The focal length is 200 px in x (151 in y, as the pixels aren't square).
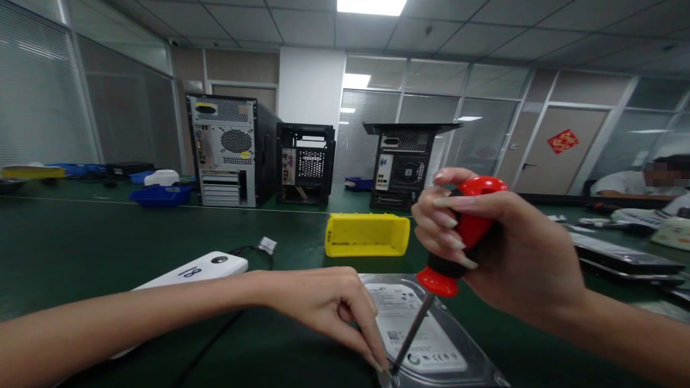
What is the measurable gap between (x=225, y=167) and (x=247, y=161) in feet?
0.240

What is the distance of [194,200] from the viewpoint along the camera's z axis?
615 mm

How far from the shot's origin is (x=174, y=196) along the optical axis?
0.579 m

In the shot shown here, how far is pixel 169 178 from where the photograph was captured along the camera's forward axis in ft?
2.738

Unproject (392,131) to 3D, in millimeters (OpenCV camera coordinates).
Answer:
(151, -269, 639)

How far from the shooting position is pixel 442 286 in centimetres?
13.8

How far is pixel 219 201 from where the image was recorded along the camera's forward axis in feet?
2.016

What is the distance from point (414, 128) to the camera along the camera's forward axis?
0.626 meters

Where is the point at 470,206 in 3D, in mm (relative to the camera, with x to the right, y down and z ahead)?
(67, 9, 112)

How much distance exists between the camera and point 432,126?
0.624 metres

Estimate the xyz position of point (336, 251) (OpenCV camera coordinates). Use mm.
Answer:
(-16, 138, 362)

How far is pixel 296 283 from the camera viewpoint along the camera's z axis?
17.2cm

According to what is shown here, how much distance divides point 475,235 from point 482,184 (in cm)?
4.2

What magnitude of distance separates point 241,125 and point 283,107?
113.88 inches

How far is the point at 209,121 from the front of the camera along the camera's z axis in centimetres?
52.4

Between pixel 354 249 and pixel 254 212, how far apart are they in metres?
0.417
